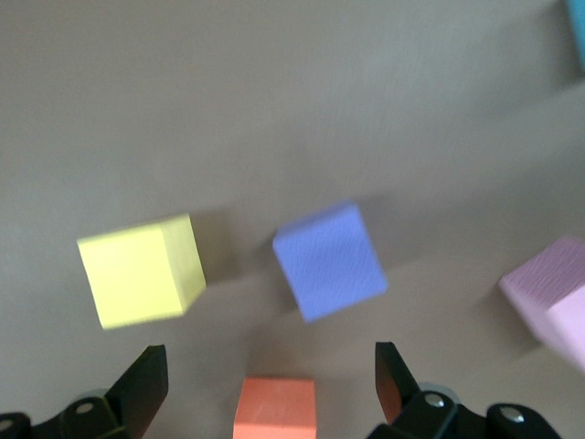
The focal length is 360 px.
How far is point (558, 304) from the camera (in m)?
0.242
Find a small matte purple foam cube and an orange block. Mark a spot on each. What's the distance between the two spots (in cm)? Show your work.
Small matte purple foam cube: at (545, 288), depth ≈ 26.3 cm
Orange block: at (277, 406), depth ≈ 29.0 cm
Offset in the image plane ≈ 22.7 cm
Depth offset = 29.0 - 26.3 = 2.7 cm
Distance = √(offset in the image plane² + depth offset²) = √(22.7² + 2.7²) = 22.9 cm
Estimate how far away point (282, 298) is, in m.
0.303
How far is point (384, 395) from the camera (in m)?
0.134
